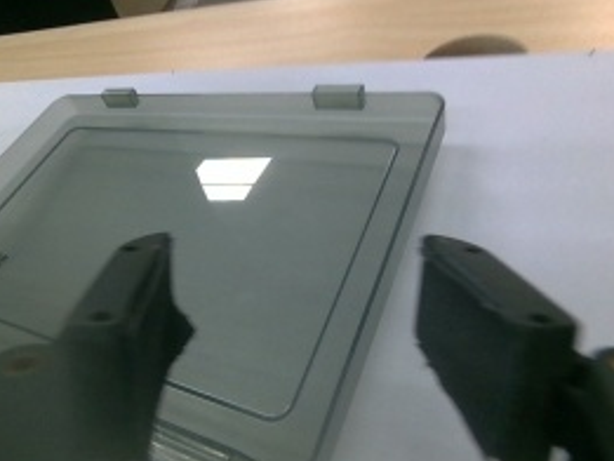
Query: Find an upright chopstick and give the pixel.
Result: not in view
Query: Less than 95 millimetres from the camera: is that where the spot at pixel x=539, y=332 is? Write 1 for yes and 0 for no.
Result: 1
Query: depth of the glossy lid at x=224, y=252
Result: 195 millimetres
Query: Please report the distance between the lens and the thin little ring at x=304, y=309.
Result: thin little ring not found
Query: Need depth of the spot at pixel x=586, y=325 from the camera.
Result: 146 millimetres
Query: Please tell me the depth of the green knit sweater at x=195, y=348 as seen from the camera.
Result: not in the image
